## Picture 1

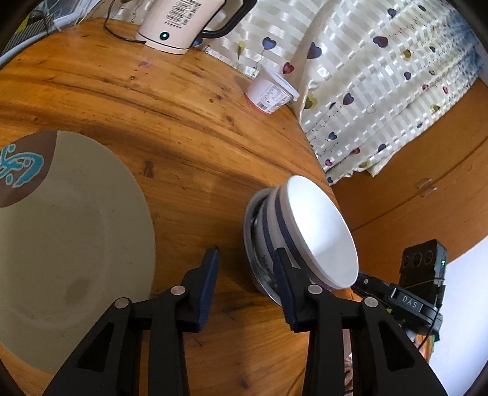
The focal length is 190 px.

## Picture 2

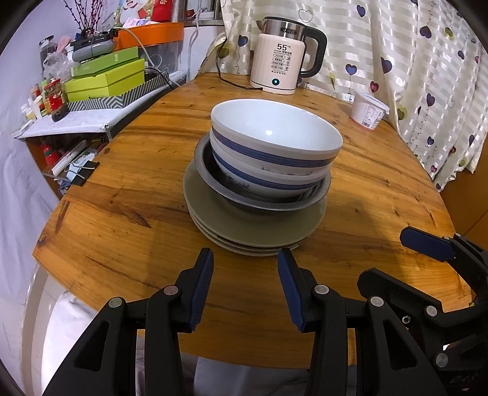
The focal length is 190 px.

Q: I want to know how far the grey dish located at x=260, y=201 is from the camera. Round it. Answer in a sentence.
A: The camera depth at the grey dish located at x=260, y=201 is 0.14 m.
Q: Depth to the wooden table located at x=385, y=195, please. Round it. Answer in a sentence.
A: Along the camera's viewing axis, the wooden table located at x=385, y=195 is 0.26 m out.
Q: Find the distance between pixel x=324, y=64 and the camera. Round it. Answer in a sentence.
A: Pixel x=324, y=64 lies at roughly 0.53 m from the camera.
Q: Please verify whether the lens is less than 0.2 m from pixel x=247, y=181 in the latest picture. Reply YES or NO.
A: YES
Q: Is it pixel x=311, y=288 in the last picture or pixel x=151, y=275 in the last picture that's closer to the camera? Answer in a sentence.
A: Of pixel x=151, y=275 in the last picture and pixel x=311, y=288 in the last picture, the one nearer the lens is pixel x=311, y=288 in the last picture.
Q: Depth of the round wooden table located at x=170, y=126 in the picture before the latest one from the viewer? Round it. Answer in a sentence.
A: From where the picture was taken, the round wooden table located at x=170, y=126 in the picture before the latest one is about 0.21 m away.
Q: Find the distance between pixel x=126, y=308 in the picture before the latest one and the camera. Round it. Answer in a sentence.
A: Measured from the camera, pixel x=126, y=308 in the picture before the latest one is 0.06 m away.
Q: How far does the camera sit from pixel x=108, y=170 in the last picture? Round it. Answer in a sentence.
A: The camera depth at pixel x=108, y=170 in the last picture is 0.23 m.
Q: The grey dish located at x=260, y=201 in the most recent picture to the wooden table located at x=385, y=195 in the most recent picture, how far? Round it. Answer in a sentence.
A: Taking depth into account, the grey dish located at x=260, y=201 in the most recent picture and the wooden table located at x=385, y=195 in the most recent picture are 0.26 m apart.
